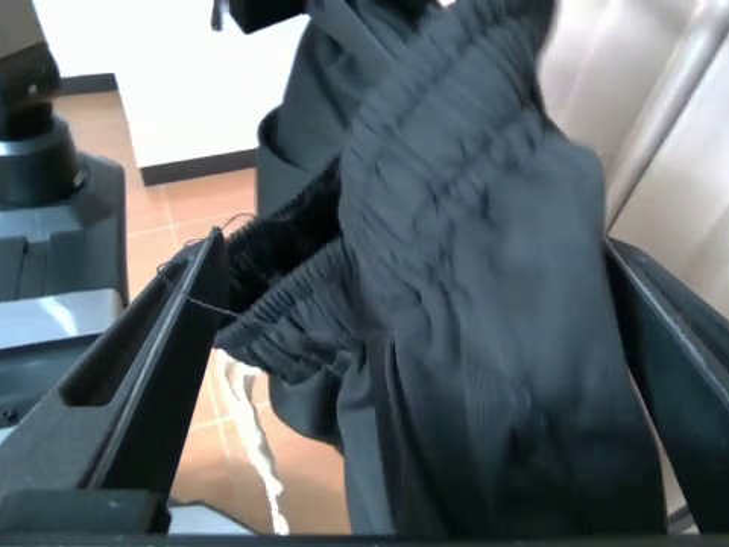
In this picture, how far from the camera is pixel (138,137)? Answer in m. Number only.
1.9
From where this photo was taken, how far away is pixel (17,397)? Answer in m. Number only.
0.4
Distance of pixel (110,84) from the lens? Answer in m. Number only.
2.3
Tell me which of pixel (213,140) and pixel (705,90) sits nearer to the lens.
pixel (705,90)
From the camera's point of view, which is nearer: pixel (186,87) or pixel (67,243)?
pixel (67,243)
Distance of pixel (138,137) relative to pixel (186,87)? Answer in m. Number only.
0.3
